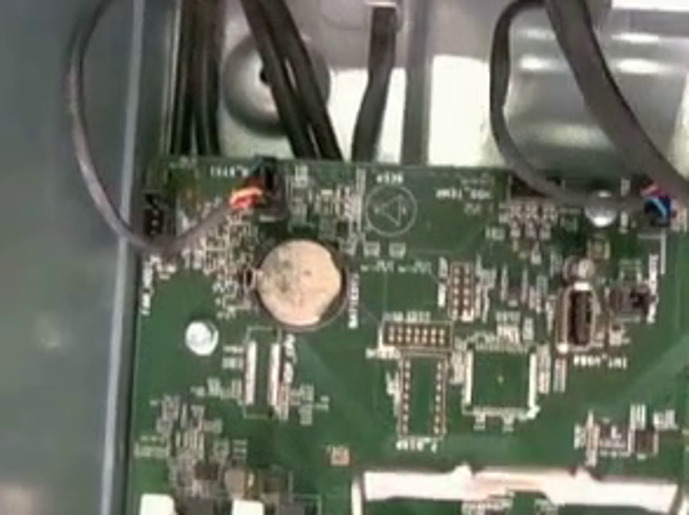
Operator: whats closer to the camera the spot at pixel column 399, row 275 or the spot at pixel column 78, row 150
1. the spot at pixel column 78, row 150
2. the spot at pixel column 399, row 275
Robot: 1. the spot at pixel column 78, row 150
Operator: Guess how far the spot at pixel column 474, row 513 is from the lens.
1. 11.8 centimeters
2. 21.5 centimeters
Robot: 2. 21.5 centimeters
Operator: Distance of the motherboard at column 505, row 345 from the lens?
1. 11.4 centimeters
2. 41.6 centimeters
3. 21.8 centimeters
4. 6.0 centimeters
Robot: 3. 21.8 centimeters
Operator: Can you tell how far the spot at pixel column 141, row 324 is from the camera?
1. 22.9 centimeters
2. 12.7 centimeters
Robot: 1. 22.9 centimeters
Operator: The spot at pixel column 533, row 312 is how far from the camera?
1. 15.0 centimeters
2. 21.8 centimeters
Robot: 2. 21.8 centimeters
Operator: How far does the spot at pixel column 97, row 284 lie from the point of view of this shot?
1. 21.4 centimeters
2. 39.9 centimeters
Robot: 1. 21.4 centimeters
